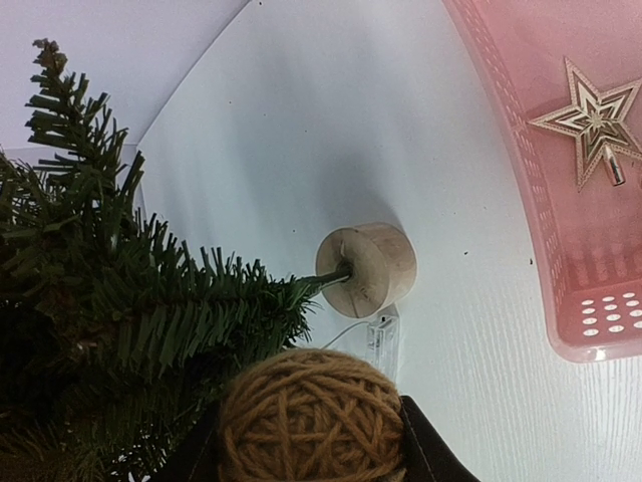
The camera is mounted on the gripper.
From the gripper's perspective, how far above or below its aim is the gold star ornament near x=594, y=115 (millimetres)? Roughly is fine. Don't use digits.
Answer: up eighty-nine millimetres
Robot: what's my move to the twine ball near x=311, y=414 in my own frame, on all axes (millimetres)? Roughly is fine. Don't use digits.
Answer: left zero millimetres, then up twenty millimetres, then back thirteen millimetres
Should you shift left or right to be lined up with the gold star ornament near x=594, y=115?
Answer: right
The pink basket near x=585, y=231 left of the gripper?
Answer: no
